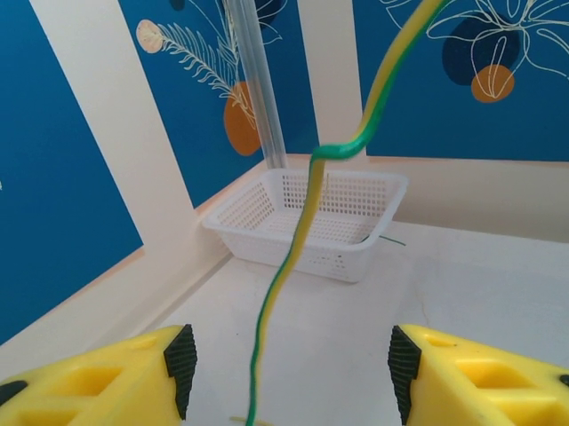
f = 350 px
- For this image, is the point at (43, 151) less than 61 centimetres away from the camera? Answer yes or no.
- yes
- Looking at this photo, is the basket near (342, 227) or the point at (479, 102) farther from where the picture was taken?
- the basket near (342, 227)
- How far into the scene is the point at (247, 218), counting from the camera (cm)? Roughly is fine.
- 78 centimetres
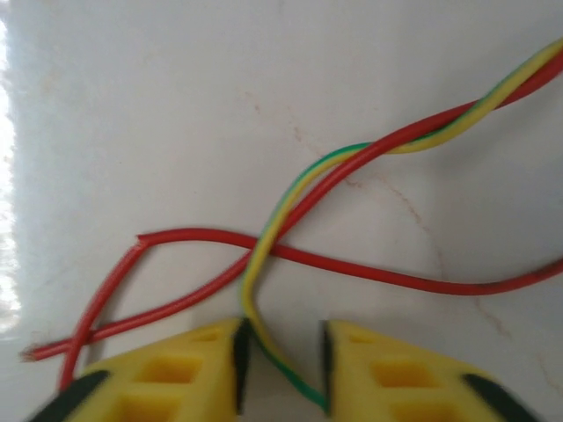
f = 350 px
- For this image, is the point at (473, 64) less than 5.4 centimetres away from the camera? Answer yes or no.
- no
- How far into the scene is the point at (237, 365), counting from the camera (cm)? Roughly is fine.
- 8 centimetres
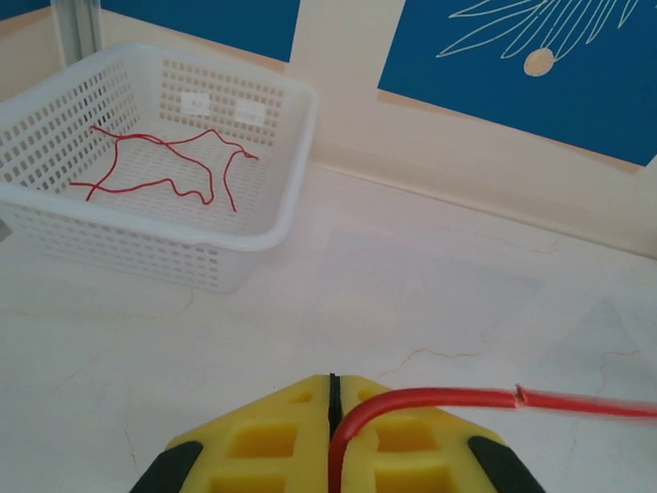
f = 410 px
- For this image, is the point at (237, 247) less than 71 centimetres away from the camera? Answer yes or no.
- yes
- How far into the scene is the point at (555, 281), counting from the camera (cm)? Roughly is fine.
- 54 centimetres
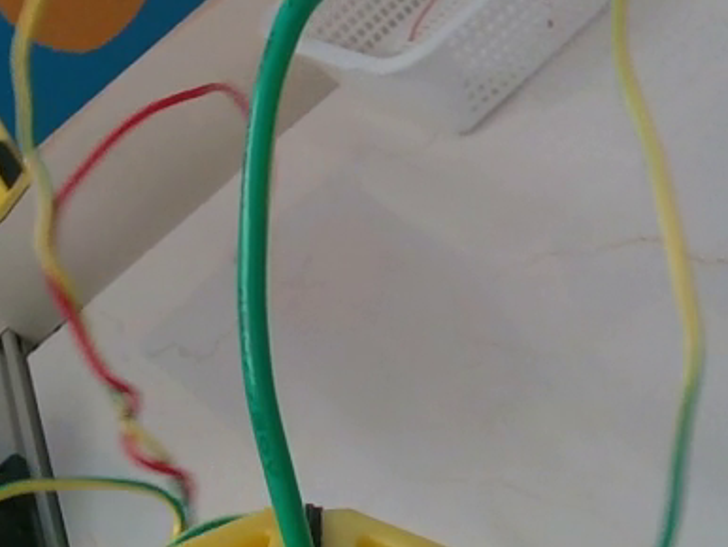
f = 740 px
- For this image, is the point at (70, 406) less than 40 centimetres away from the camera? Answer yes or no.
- no
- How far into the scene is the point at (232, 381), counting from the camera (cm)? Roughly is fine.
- 53 centimetres
